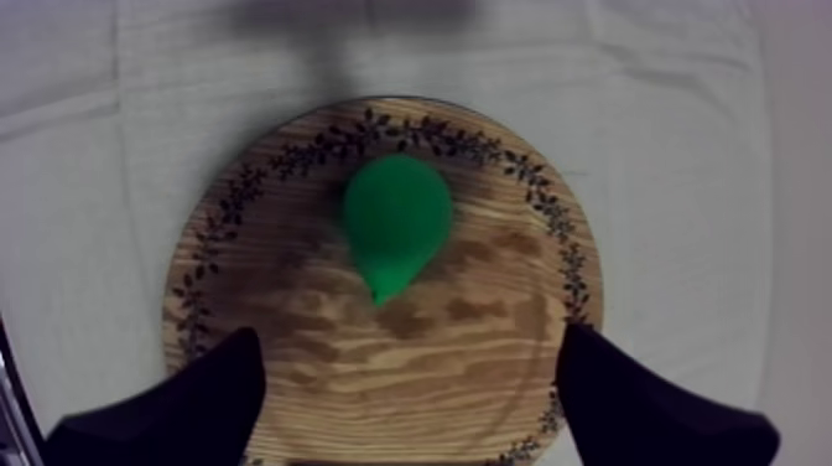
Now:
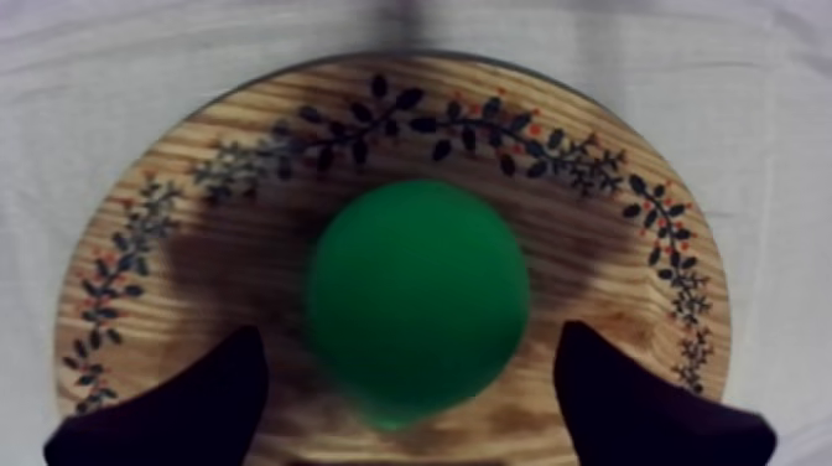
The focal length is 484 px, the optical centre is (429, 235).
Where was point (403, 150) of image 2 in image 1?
[382, 146]
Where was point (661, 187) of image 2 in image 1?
[525, 156]
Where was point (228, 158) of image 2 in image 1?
[291, 154]
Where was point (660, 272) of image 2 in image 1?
[535, 206]
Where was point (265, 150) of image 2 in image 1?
[311, 149]
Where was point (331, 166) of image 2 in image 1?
[346, 156]
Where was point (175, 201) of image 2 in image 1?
[260, 179]
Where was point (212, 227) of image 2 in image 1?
[281, 193]
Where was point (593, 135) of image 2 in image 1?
[481, 131]
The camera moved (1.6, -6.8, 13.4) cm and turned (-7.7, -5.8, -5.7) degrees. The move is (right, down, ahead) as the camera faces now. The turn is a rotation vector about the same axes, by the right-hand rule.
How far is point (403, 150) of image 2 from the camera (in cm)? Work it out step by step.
Match in image 1: (382, 146)
Lens distortion: small
Without the rotation = (382, 146) rotated by (7.7, 5.8, 5.7) degrees = (443, 75)
Shift in y = 75 - 150 = -75 px
Pixels from centre = 75 - 235 = -160 px
Depth = (focal length * move down - pixels from centre * move ahead) / shift = (484 * (-6.8) - (-160) * 13.4) / (-75) = (-3291.2 - (-2144)) / (-75) = -1147.2 / (-75) = 15.3 cm
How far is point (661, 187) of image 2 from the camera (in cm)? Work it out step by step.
Match in image 1: (525, 156)
Lens distortion: too large to triangulate
Estimated depth ~ 16.2 cm
